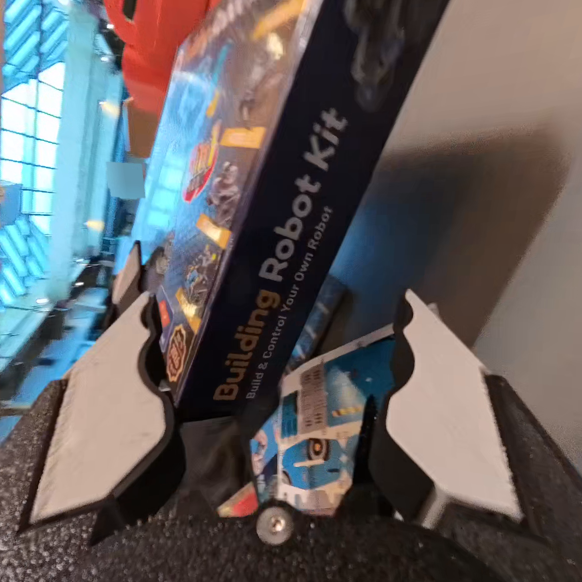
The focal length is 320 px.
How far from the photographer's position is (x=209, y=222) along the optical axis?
15.8 centimetres

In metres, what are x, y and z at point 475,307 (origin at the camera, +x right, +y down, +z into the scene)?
(0.096, 0.010, 0.173)

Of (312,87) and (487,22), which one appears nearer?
(312,87)

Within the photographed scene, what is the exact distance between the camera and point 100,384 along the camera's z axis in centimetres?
7.9

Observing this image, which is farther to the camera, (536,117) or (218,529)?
(536,117)

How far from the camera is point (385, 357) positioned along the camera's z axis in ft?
0.693

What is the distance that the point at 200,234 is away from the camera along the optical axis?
0.539 feet

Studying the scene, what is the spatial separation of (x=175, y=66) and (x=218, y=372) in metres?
0.291

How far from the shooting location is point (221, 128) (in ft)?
0.552

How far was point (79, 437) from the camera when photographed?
6.5cm

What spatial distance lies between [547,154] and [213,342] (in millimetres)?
179

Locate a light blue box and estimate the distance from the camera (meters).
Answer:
(328, 427), 0.227 meters

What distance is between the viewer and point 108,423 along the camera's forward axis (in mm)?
69

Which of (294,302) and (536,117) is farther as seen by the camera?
(536,117)

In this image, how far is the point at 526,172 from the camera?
169mm

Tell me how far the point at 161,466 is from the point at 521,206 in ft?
0.623

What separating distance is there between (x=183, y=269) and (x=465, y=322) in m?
0.156

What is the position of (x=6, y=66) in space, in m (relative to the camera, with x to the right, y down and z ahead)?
(-4.429, -3.436, 5.191)
